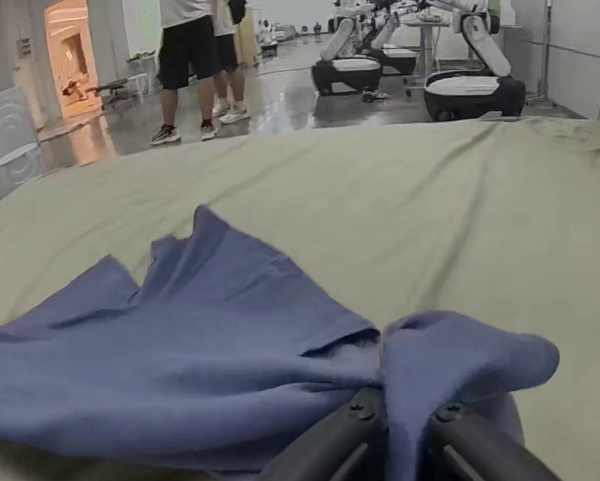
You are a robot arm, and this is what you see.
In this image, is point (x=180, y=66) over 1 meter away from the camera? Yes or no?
yes
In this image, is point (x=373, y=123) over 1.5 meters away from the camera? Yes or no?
yes
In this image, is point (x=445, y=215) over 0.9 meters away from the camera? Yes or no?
no
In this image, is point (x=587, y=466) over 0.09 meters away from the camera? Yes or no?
yes
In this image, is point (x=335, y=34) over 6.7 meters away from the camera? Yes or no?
no
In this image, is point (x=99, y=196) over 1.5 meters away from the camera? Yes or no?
no
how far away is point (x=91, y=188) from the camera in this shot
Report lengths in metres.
Roughly 0.895 meters.
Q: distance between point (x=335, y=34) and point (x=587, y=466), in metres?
About 4.069 meters apart.
